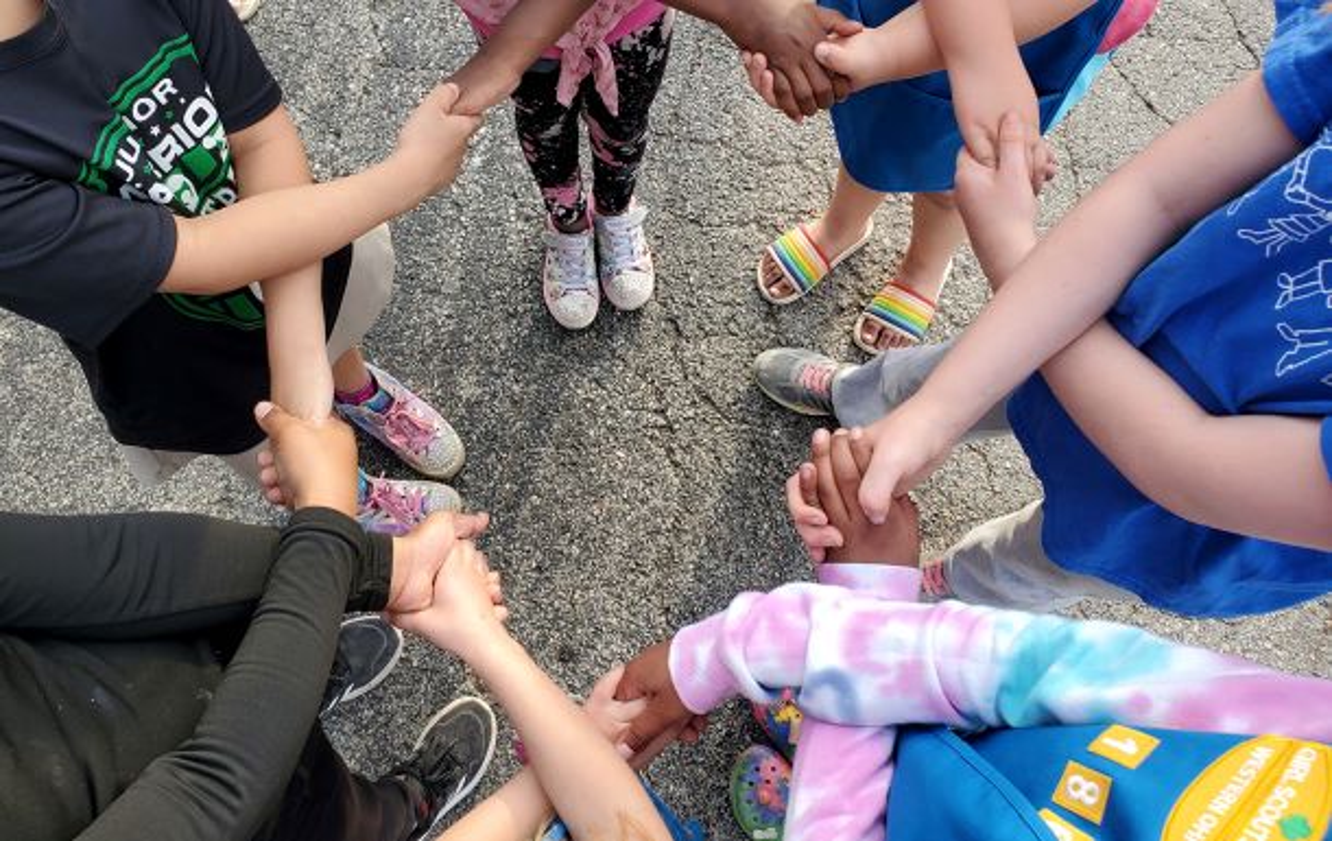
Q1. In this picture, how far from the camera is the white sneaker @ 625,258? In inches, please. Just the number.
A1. 76.6

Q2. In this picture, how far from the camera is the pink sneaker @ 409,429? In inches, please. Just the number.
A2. 71.4

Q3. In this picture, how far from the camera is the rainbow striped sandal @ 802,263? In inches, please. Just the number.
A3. 77.9

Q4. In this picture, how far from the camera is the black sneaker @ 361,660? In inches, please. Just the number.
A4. 67.8

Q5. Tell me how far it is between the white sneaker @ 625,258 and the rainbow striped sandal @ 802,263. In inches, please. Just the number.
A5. 10.6

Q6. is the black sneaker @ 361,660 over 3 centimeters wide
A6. Yes.

